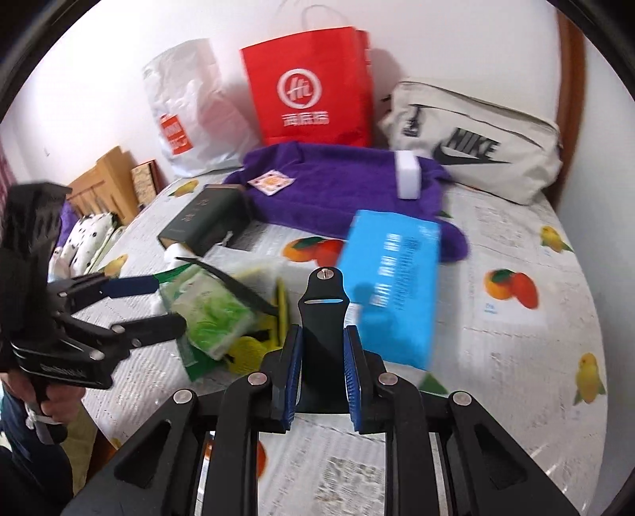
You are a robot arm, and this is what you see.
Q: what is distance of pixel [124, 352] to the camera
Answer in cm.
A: Somewhere near 9.8 cm.
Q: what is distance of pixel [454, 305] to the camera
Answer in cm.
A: Somewhere near 22.6 cm.
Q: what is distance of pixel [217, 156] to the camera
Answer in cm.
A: Somewhere near 46.2 cm.
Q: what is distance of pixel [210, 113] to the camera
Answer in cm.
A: Somewhere near 38.6 cm.
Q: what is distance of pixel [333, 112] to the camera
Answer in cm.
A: Somewhere near 38.7 cm.
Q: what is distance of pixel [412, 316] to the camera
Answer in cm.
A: Somewhere near 16.3 cm.
